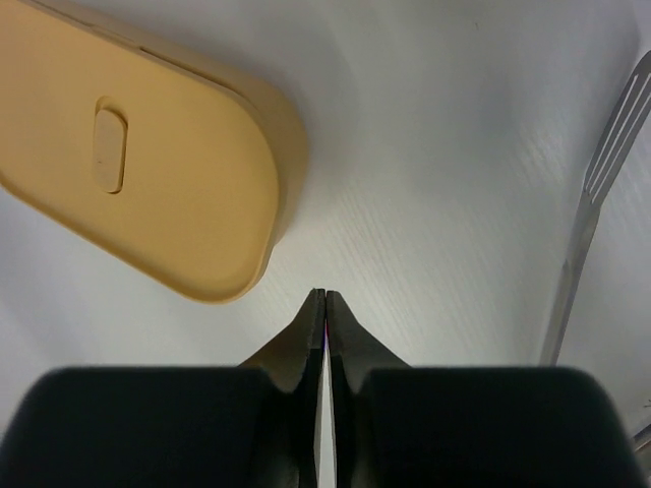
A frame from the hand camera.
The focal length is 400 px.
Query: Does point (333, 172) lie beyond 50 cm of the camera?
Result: No
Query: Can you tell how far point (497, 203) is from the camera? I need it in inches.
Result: 7.3 in, roughly.
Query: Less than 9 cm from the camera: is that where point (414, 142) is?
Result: No
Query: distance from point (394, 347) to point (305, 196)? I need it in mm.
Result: Straight line: 102 mm.
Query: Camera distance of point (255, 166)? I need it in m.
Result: Its depth is about 0.163 m.
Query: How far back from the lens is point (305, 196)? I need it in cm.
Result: About 21.8 cm.
